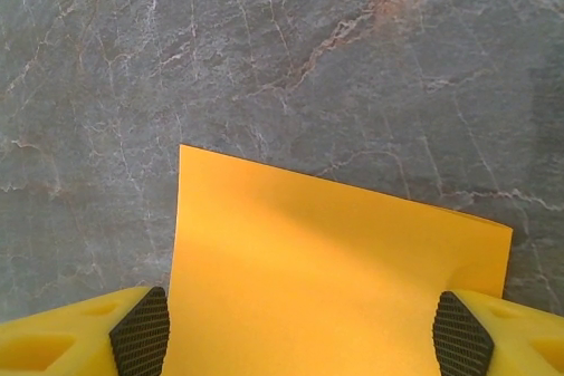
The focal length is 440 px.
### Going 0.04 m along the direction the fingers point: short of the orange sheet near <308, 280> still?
No.

